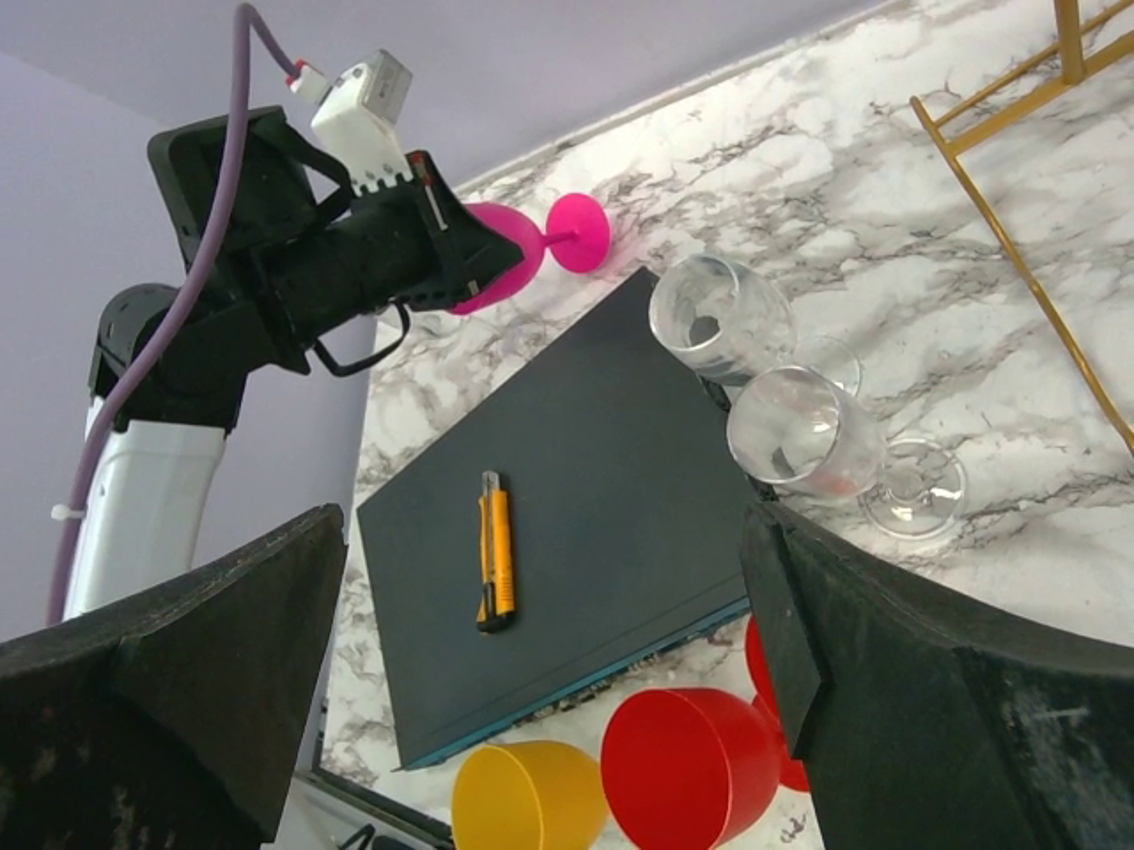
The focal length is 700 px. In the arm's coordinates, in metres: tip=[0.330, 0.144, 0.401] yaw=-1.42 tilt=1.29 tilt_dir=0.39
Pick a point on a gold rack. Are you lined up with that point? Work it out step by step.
Gold rack: pixel (1076, 66)
Going straight down, the gripper lands at: (962, 611)
Error right in the image ≈ 0.128 m
Error up in the image ≈ 0.291 m
Image right, in the arm's axes = (cos(yaw), sin(yaw)) = (cos(-1.42), sin(-1.42)) = (0.150, -0.989)
Image up, in the arm's axes = (-sin(yaw), cos(yaw)) = (0.989, 0.150)
Move = error right * image right + error up * image up = 0.128 * (0.150, -0.989) + 0.291 * (0.989, 0.150) = (0.307, -0.083) m
Target = tip + move = (0.330, 0.144) + (0.307, -0.083) = (0.637, 0.061) m
Distance to move = sqrt(0.307^2 + (-0.083)^2) = 0.318 m
Lined up (within 0.02 m)? 0.318 >= 0.02, so no
